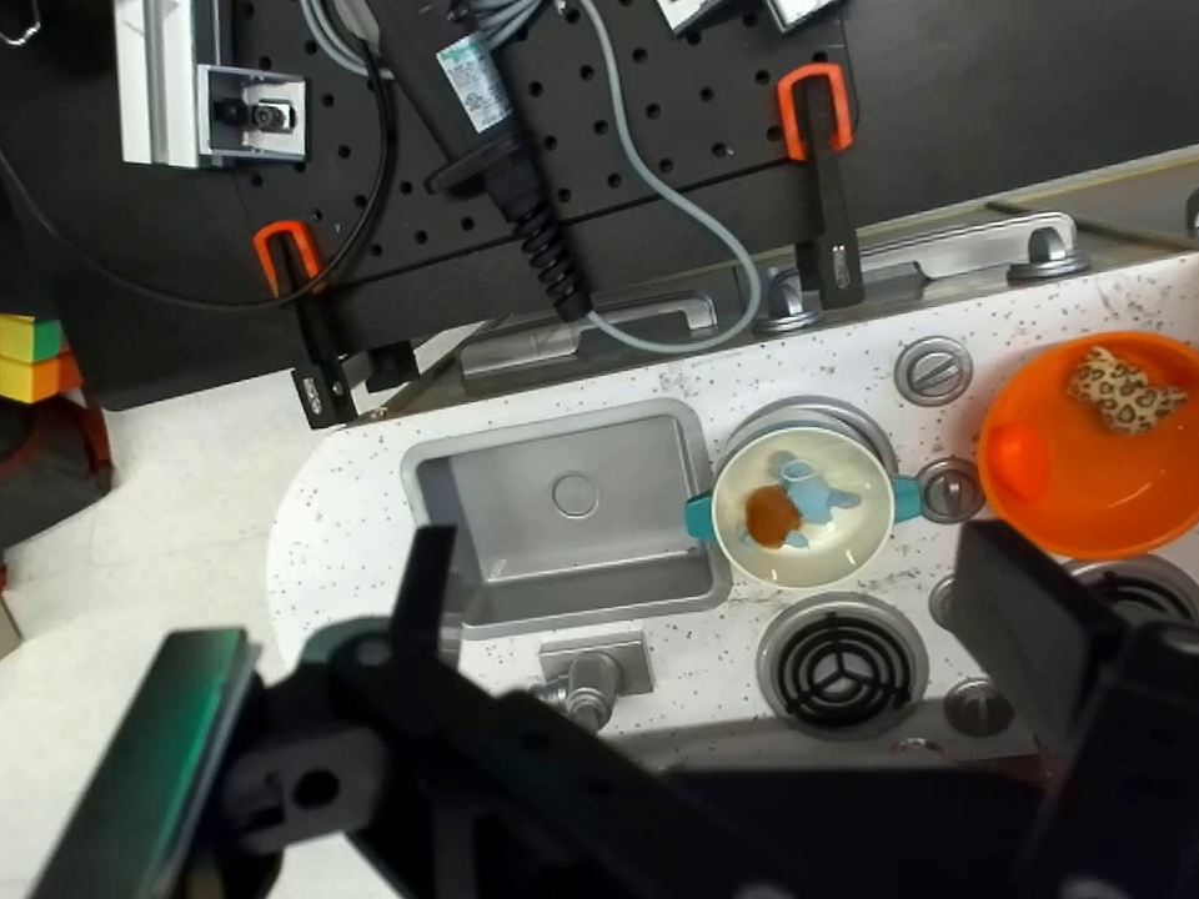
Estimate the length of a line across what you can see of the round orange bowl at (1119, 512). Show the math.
True size ≈ 15.8 cm
Edges: (1081, 336), (1141, 554)
Apparent size = √((1141 − 1081)² + (554 − 336)²) = 226 px
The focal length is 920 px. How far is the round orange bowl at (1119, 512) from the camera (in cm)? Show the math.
Distance = focal length × true size ÷ apparent size = 920 × 15.8 ÷ 226 = 64.3 cm
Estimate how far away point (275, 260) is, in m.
0.50
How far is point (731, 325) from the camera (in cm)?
76.8
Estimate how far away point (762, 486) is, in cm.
68.3
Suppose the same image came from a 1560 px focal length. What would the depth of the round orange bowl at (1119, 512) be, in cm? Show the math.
Distance = focal length × true size ÷ apparent size = 1560 × 15.8 ÷ 226 = 109.1 cm
